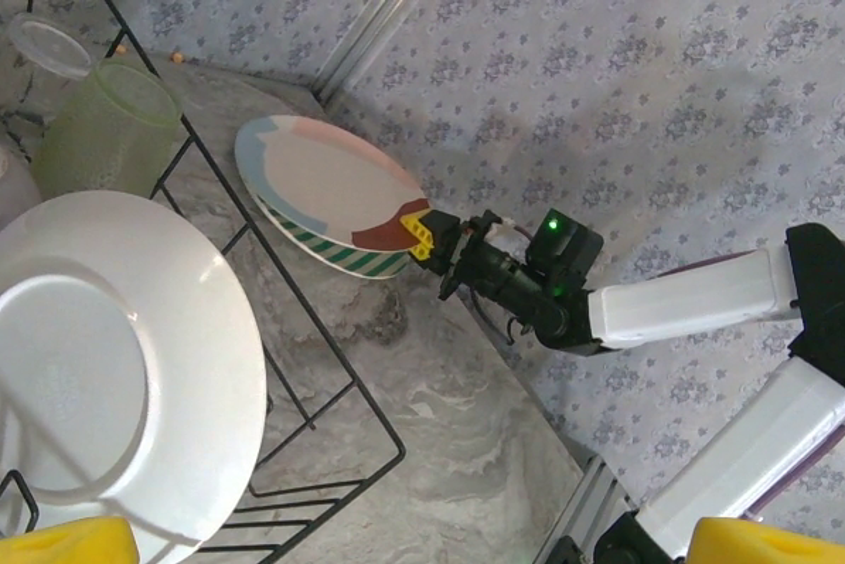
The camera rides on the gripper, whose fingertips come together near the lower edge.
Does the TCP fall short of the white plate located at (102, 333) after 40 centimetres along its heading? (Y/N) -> N
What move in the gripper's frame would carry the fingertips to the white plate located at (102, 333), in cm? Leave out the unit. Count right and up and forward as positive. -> (-14.2, -3.5, 16.1)
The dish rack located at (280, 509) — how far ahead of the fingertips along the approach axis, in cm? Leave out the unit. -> 26.0
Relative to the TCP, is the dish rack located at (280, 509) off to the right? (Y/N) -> N
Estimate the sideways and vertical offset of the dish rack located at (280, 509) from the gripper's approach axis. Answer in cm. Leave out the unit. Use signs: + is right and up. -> (-9.9, -23.0)
